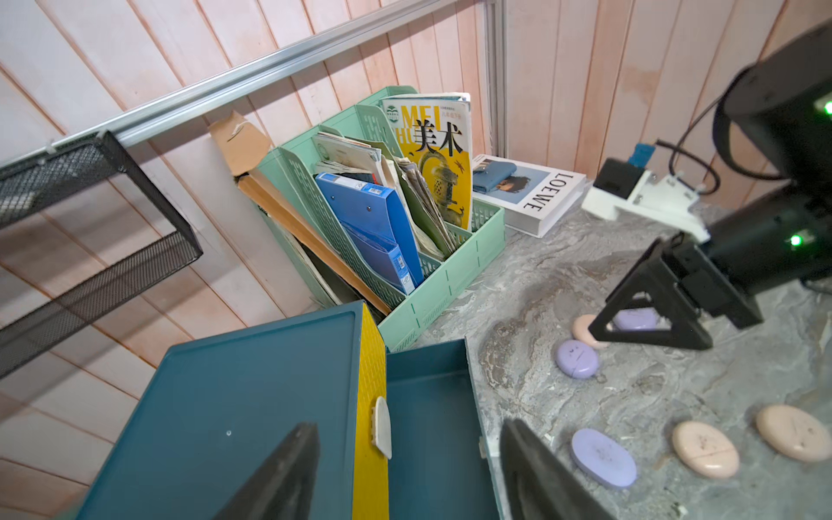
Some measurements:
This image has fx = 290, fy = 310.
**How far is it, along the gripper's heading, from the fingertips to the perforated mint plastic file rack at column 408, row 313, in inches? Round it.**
12

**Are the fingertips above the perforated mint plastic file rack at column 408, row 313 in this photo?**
no

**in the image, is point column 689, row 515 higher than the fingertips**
no

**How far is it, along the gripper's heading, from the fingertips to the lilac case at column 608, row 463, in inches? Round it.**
5

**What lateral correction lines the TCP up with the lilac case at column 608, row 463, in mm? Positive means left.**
-207

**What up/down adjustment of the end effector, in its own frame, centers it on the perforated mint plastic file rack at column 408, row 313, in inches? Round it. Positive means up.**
-7

